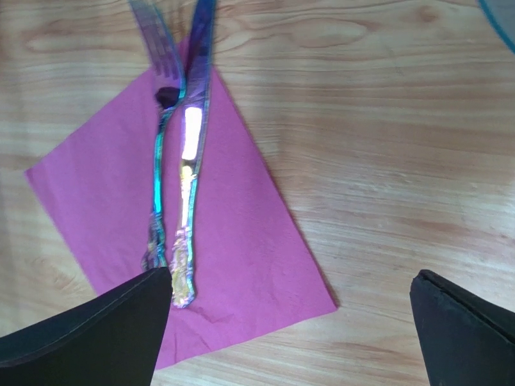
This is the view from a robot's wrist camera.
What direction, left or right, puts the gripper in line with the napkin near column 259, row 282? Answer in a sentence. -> The side of the gripper that the napkin near column 259, row 282 is on is the left.
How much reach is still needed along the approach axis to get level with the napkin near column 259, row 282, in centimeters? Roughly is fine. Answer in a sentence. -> Along where the gripper points, the separation between its tips and the napkin near column 259, row 282 is 8 cm.
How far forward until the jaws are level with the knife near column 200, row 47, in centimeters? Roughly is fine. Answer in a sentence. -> Moving straight along its axis, the tool tip reaches the level of the knife near column 200, row 47 after 17 cm.
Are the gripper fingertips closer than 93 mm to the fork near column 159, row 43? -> Nope
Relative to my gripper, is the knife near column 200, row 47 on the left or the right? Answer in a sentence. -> The knife near column 200, row 47 lies to the gripper's left.
